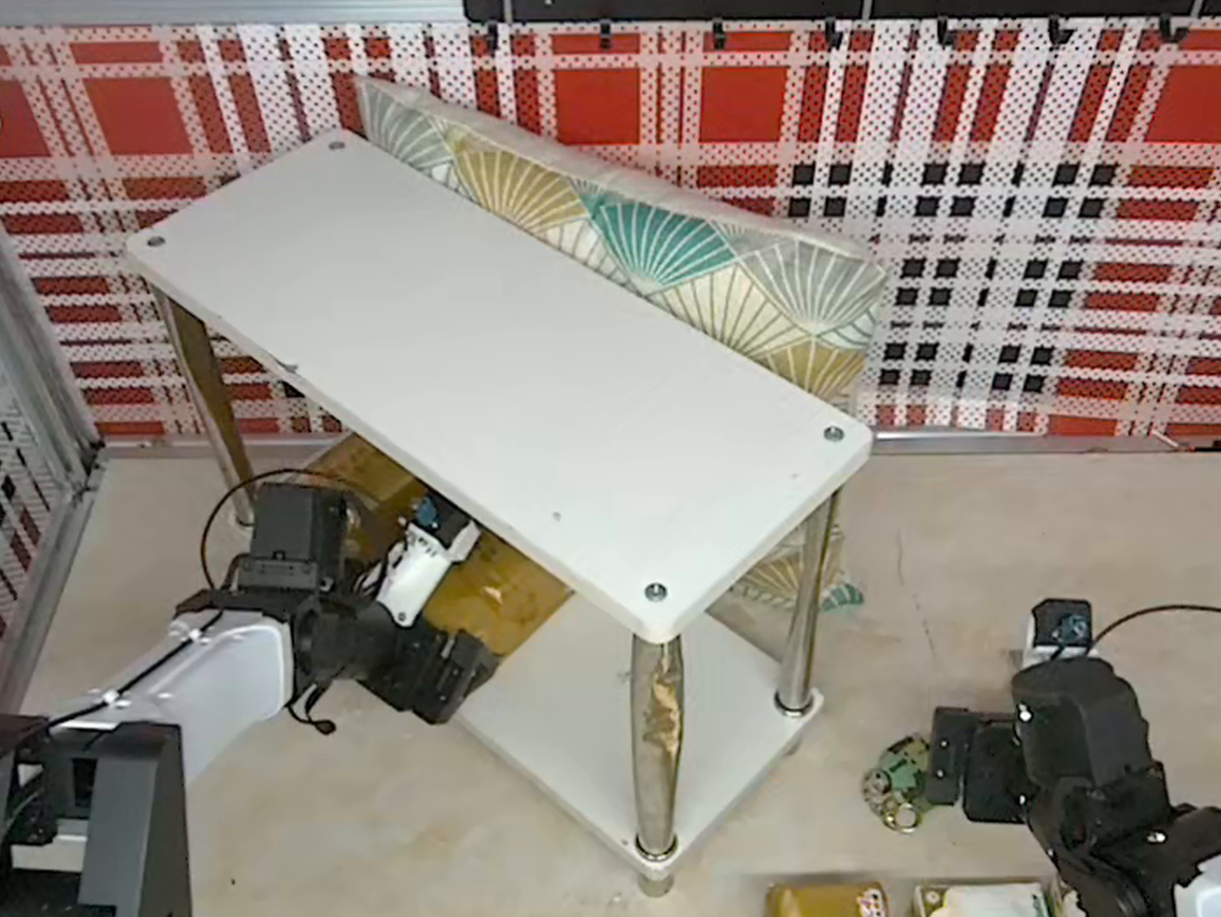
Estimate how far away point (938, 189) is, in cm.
108.9
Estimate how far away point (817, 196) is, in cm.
109.6
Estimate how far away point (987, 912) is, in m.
0.88
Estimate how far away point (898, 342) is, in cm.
123.0
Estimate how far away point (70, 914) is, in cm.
51.4
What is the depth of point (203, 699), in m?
0.62
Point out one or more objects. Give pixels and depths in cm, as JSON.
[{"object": "green sloth figure keychain", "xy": [898, 786], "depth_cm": 98.8}, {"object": "fan pattern cushion", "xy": [812, 317], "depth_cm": 81.2}]
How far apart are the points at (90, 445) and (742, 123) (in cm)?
71.1
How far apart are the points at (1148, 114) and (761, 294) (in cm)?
42.3
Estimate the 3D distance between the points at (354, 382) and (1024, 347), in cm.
70.0
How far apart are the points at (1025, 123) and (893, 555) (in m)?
0.38
